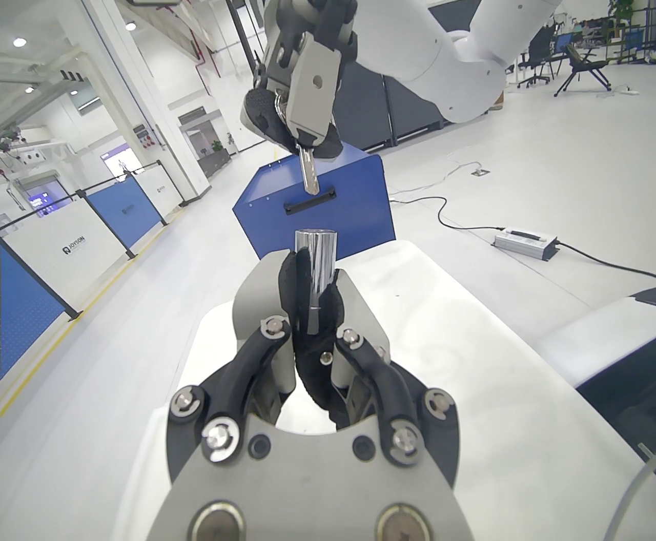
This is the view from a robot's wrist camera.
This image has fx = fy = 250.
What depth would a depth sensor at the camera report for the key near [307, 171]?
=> 0.12 m
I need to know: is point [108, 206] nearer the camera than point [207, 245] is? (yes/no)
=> No
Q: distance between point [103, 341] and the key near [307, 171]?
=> 2.74 m
